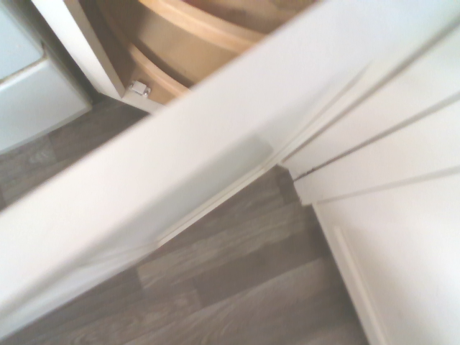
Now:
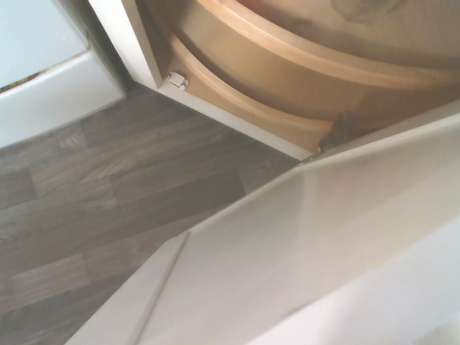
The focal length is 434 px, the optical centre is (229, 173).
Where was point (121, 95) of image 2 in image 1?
[86, 107]
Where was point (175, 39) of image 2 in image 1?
[133, 48]
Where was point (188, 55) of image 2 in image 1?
[147, 63]
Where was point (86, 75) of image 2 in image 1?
[45, 83]
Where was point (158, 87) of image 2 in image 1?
[121, 96]
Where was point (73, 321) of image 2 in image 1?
[52, 335]
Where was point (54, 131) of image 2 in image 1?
[23, 147]
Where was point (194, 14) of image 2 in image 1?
[151, 25]
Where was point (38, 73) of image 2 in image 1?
out of view
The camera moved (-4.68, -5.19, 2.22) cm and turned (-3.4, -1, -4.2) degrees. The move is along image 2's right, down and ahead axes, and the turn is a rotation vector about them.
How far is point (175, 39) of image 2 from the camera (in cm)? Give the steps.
In image 1: (133, 48)
Lens distortion: small
Corrected for the turn = (133, 48) rotated by (3.4, 1, 4.2) degrees = (150, 14)
Disparity in x = 150 - 175 = -25 px
Pixels from centre = 150 - 229 = -79 px
Depth = (focal length × move right - pixels from centre × move ahead) / disparity = (434 × (-4.68) - (-79) × 2.22) / (-25) = (-2031.12 - (-175.38)) / (-25) = -1855.74 / (-25) = 74.2 cm
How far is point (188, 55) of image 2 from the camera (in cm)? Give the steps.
In image 1: (147, 63)
Lens distortion: small
Corrected for the turn = (147, 63) rotated by (3.4, 1, 4.2) degrees = (163, 30)
Disparity in x = 163 - 188 = -25 px
Pixels from centre = 163 - 229 = -66 px
Depth = (focal length × move right - pixels from centre × move ahead) / disparity = (434 × (-4.68) - (-66) × 2.22) / (-25) = (-2031.12 - (-146.52)) / (-25) = -1884.6 / (-25) = 75.4 cm
